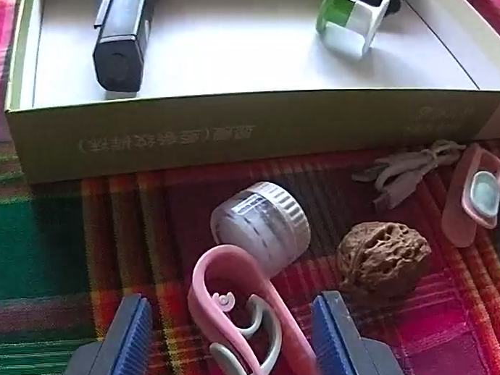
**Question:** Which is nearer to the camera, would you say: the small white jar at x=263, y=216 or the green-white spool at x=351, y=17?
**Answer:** the small white jar

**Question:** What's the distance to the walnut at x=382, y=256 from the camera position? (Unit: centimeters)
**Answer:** roughly 12.5 cm

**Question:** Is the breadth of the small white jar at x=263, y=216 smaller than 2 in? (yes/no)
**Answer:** yes

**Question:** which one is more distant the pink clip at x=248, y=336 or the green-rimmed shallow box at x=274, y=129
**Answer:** the green-rimmed shallow box

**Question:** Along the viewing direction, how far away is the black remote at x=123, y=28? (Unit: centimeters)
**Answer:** roughly 16.3 cm

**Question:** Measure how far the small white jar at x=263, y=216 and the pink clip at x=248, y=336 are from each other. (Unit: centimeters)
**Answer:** roughly 3.4 cm

